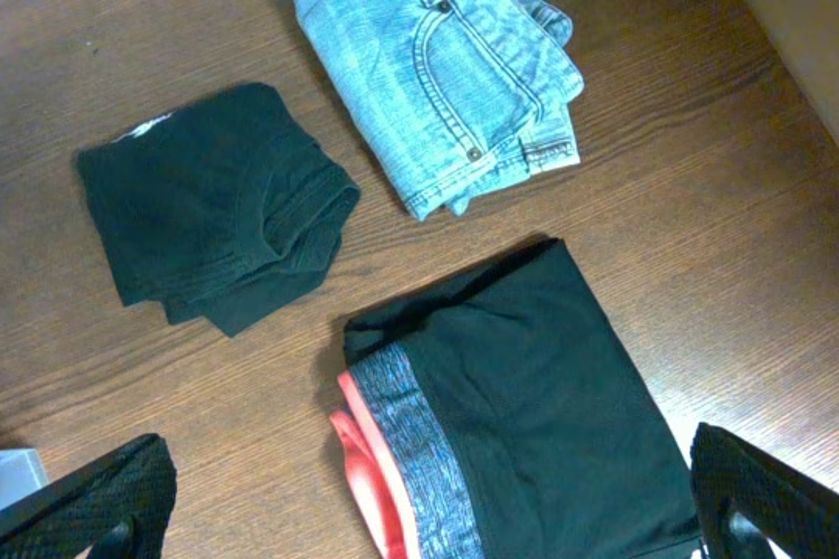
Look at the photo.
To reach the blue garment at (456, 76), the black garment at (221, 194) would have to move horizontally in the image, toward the right.
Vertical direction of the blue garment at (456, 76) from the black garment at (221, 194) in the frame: up
